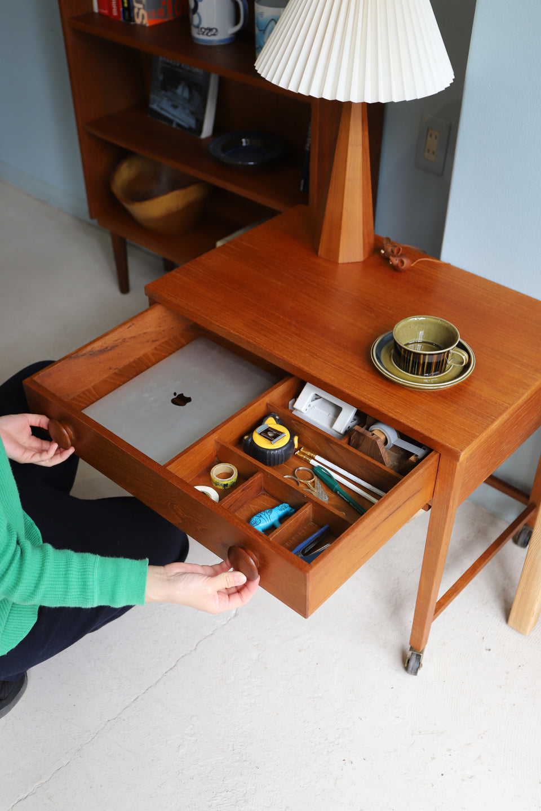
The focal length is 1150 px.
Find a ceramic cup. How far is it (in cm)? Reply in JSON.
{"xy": [426, 346], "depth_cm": 180.9}
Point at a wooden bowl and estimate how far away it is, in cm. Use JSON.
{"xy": [159, 195], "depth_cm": 291.0}
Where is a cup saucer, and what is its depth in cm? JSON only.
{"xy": [416, 379], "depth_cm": 175.4}
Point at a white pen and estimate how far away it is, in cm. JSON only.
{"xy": [338, 469], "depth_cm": 179.8}
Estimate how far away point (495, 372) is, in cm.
177.6
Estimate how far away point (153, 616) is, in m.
2.197
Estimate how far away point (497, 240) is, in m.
1.961
